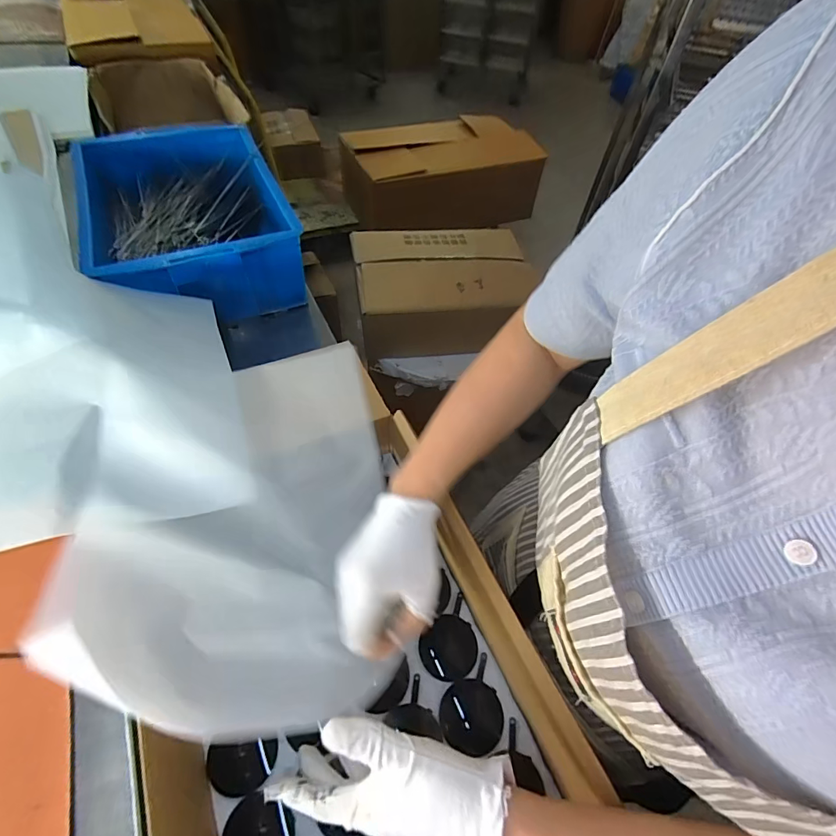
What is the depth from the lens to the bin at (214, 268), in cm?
75.2
